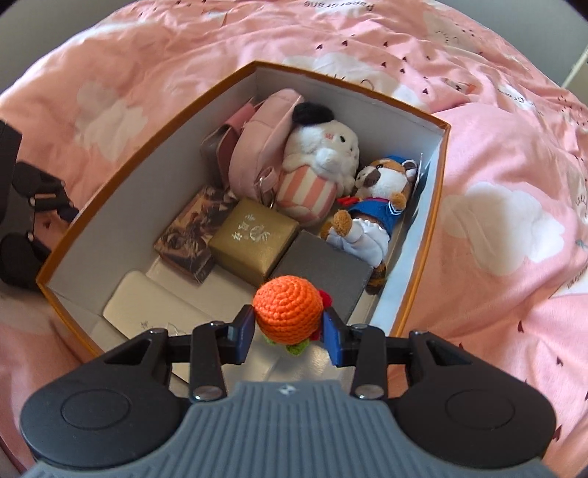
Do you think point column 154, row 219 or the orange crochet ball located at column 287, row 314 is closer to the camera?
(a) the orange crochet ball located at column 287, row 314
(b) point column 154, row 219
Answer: a
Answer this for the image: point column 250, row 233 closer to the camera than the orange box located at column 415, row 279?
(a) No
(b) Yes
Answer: a
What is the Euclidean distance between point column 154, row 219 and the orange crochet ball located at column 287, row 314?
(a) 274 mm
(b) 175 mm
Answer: b
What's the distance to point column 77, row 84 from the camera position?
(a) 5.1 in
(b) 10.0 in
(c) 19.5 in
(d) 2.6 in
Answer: b
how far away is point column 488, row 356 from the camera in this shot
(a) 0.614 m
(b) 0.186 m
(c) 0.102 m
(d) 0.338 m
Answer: b
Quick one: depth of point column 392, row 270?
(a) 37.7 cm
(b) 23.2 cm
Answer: b
